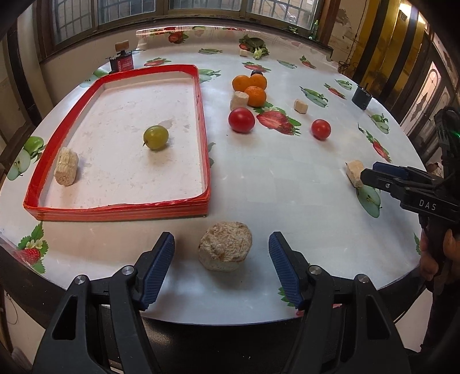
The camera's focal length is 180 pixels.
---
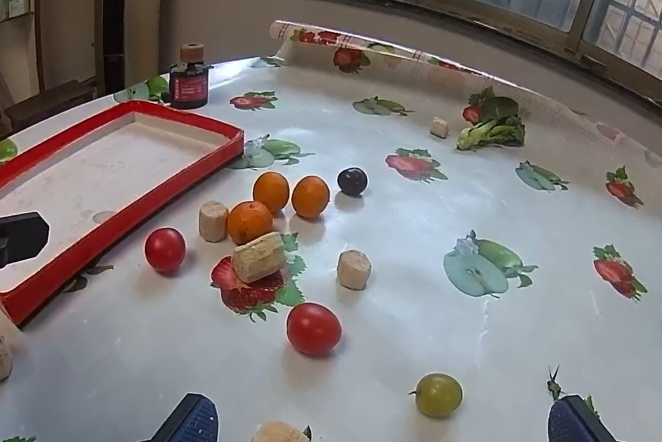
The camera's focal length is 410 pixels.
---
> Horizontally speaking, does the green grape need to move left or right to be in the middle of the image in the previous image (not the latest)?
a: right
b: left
a: right
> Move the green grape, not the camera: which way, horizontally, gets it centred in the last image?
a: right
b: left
b: left
